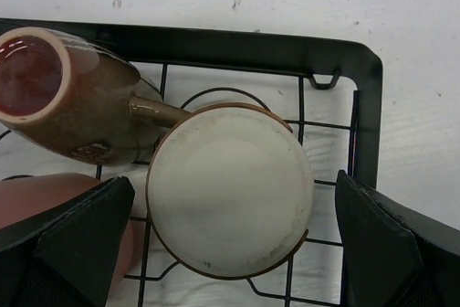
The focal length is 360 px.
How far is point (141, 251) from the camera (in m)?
0.222
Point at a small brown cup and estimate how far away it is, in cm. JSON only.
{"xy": [53, 86], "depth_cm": 14.5}
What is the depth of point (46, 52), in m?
0.145
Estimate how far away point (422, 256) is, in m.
0.078
